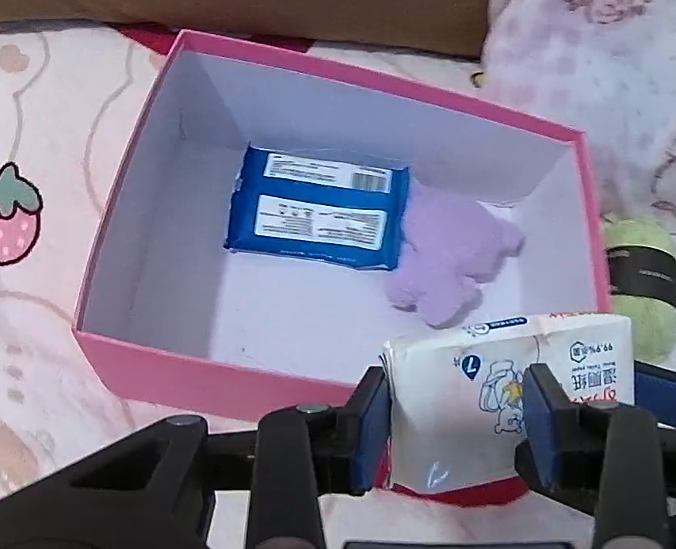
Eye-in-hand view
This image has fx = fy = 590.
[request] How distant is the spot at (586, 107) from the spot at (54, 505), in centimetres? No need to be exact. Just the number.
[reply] 44
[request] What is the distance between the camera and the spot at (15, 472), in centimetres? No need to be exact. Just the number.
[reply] 30
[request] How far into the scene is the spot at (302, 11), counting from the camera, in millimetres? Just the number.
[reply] 451
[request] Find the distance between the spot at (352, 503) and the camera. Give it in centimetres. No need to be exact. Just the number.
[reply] 34
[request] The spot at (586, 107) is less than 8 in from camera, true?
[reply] nope
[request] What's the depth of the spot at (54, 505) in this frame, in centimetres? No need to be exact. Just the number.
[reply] 7
